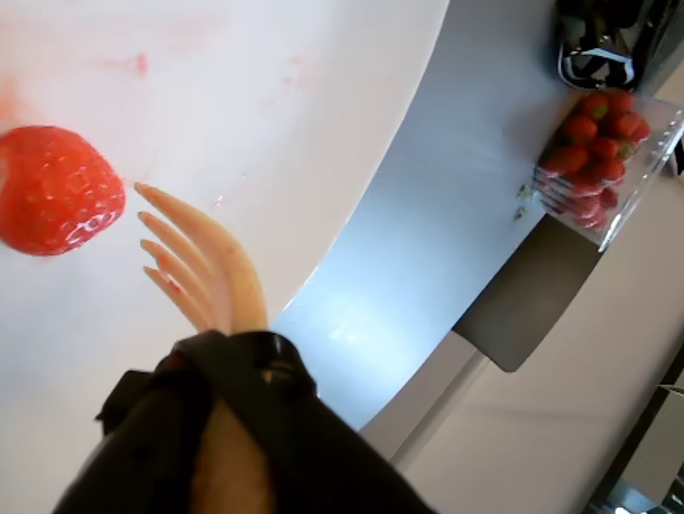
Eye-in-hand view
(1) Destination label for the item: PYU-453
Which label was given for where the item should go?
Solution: The item should go to PYU-453.
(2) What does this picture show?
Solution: A tan, fork-like gripper with several prongs reaches toward a red strawberry on a white plate, with a clear container of more strawberries off to the right.
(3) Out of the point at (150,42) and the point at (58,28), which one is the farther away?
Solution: That's the point at (150,42).
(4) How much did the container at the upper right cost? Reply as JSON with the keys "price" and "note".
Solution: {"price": null, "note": "The price can't be told from the photo."}
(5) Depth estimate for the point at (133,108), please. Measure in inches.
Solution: Somewhere near 7.6 in.
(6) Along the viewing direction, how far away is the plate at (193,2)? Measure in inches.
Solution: Around 7.5 in.
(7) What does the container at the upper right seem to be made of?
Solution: Clear plastic
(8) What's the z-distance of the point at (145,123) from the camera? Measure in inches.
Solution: Approximately 7.9 in.
